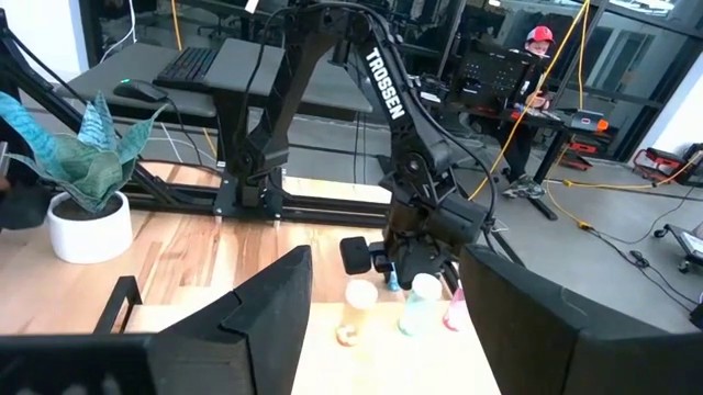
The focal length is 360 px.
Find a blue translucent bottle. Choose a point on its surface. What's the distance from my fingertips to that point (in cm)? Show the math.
Where the fingertips would meet: pixel (393, 256), depth ~ 10.9 cm
Blue translucent bottle: pixel (415, 319), depth ~ 34.4 cm
Ahead = object depth - fingertip depth = 34.4 - 10.9 = 23.5 cm
Right of the fingertips ~ 4.5 cm
Down from the fingertips ~ 10.2 cm
Straight-line distance = sqrt(ahead**2 + right**2 + down**2) = sqrt(23.5**2 + 4.5**2 + 10.2**2) = 26.0 cm
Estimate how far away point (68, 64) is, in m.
2.743
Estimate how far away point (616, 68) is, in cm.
396.0
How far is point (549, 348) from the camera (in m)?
0.065
